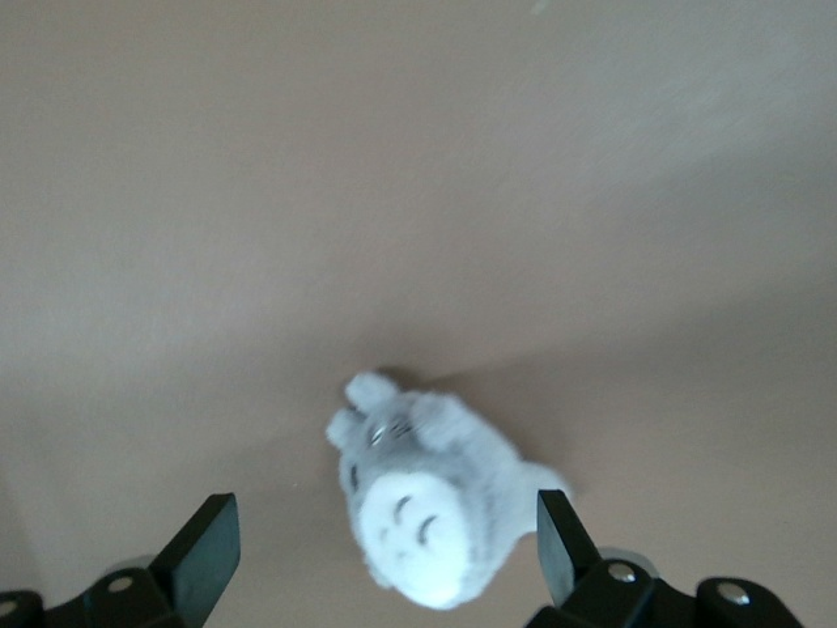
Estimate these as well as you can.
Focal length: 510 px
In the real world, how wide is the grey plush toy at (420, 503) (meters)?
0.107
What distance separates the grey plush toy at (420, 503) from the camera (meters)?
0.210
